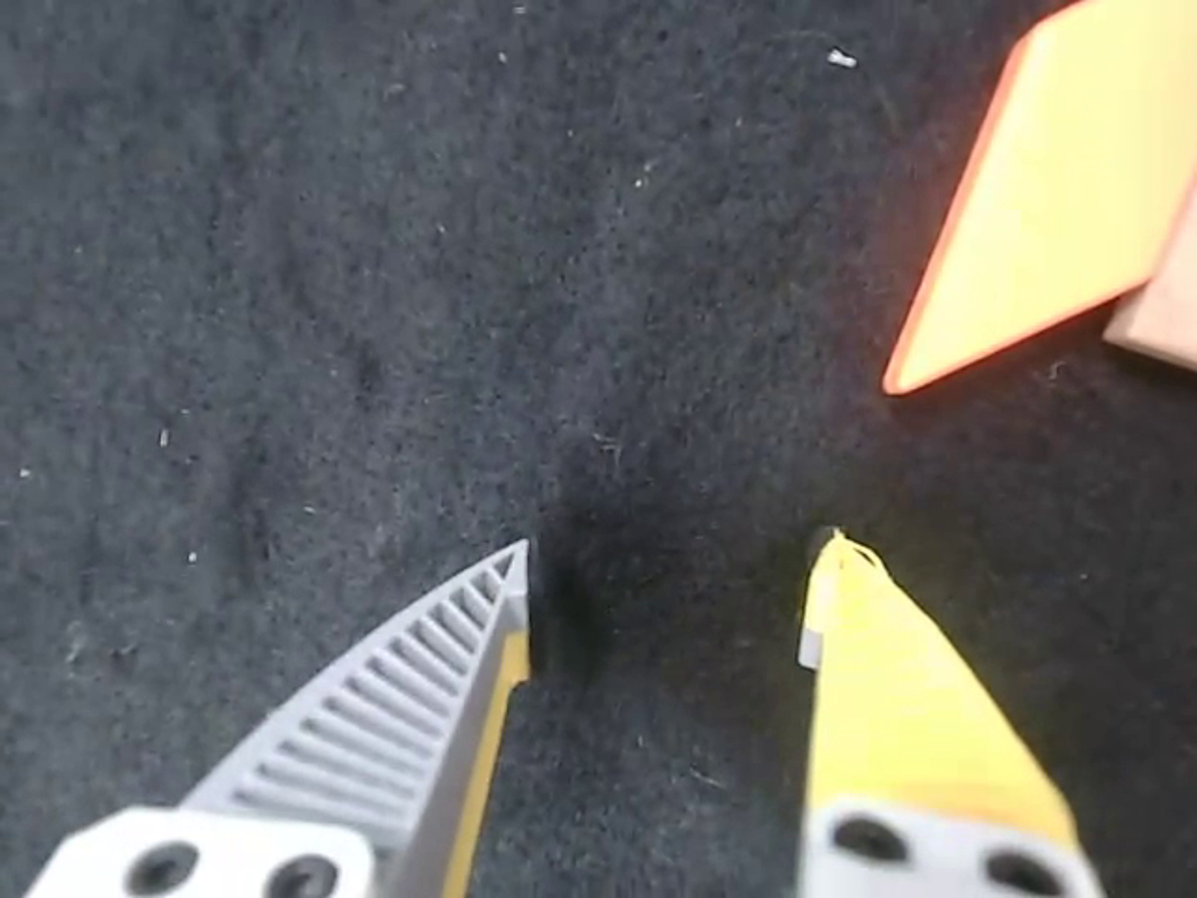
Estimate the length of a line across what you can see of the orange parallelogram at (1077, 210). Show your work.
True span ≈ 2.6 cm
Edges: (965, 166), (1163, 244)
Span in pixels = √((1163 − 965)² + (244 − 166)²) = 213 px
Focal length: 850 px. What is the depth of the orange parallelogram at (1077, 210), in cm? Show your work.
Depth = focal length × true span ÷ span in pixels = 850 × 2.6 ÷ 213 = 10.4 cm
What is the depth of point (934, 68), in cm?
11.4
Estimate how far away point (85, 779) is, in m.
0.138
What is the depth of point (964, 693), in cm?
9.4
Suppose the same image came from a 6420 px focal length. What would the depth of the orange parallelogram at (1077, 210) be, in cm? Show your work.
Depth = focal length × true span ÷ span in pixels = 6420 × 2.6 ÷ 213 = 78.4 cm
